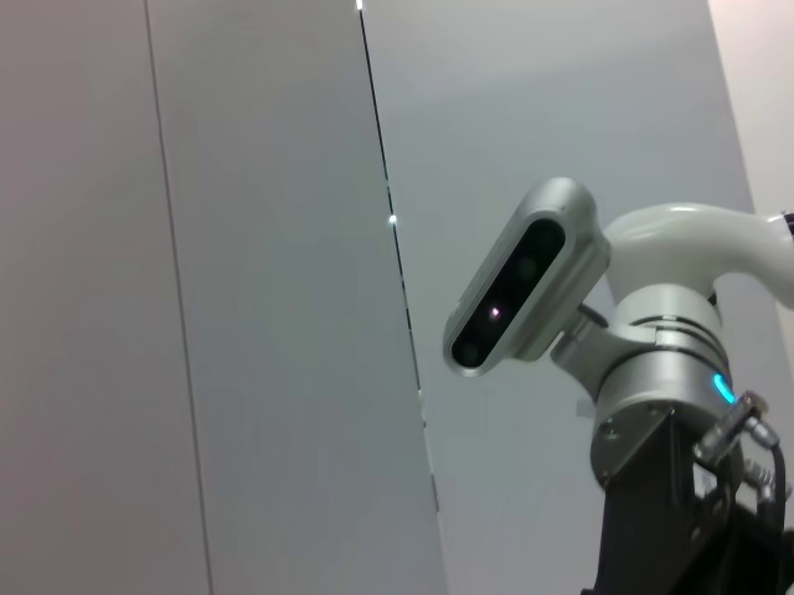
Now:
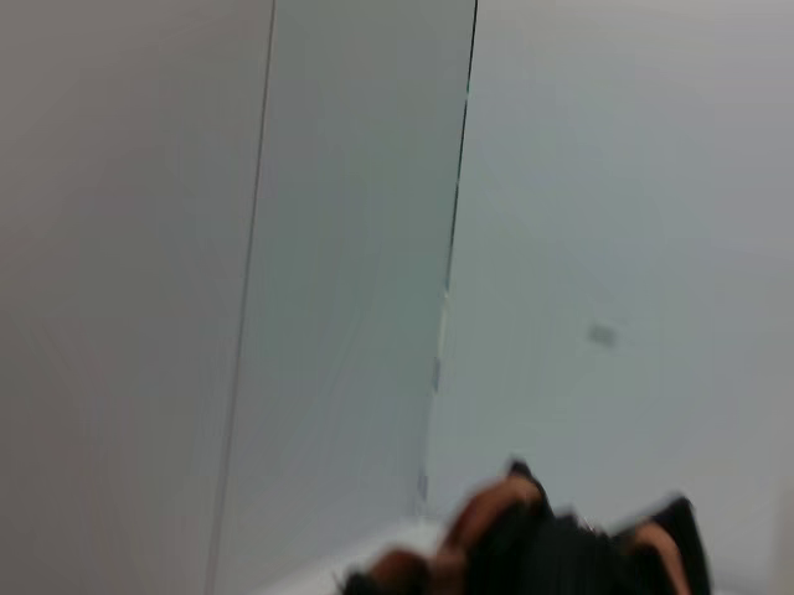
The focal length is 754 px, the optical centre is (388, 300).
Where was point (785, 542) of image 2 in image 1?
out of view
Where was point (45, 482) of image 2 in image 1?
out of view
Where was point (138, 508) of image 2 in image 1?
out of view
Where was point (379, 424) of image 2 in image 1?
[386, 563]
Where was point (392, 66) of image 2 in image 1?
[307, 196]
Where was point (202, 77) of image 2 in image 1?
[103, 260]
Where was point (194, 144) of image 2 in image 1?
[108, 330]
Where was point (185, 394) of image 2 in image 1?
out of view
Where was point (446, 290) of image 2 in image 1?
[421, 399]
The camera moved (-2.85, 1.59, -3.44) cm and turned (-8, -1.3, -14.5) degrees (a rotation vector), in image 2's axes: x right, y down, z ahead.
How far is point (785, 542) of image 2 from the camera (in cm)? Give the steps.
Same point in image 1: out of view, so can't triangulate
Depth by eye ≈ 83.5 cm
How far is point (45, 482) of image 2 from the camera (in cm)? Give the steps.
Same point in image 1: out of view, so can't triangulate
Depth by eye ≈ 48.4 cm
